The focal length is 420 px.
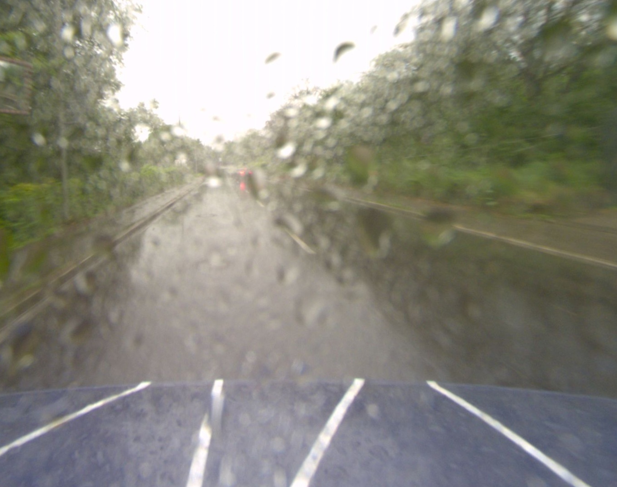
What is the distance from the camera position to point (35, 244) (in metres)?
7.37

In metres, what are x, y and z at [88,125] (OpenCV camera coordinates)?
(-6.60, -3.48, 11.07)

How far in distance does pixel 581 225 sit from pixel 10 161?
1293cm

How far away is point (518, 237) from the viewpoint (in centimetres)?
982

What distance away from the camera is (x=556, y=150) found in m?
13.7

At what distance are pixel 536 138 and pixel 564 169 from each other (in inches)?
97.5

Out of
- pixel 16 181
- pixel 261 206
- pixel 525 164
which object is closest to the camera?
pixel 16 181

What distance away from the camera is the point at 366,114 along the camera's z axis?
22.3 meters

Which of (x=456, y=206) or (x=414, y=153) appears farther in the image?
(x=414, y=153)

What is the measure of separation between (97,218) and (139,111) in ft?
20.4

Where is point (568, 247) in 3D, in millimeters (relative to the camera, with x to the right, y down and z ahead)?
(4561, -45, 8898)

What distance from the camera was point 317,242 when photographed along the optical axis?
9524 mm

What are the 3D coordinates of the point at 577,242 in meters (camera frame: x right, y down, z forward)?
(4.96, -0.15, 9.37)

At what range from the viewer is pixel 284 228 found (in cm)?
1144

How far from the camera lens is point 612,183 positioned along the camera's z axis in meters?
11.2

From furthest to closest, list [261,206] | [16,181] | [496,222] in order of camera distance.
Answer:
[261,206], [496,222], [16,181]

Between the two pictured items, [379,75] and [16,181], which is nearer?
[16,181]

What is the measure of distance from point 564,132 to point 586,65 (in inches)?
120

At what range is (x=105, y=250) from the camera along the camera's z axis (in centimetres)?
764

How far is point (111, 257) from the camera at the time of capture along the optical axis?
25.1 feet

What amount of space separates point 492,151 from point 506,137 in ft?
1.86

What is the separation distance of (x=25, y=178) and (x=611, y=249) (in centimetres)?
1252

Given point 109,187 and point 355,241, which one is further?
point 109,187
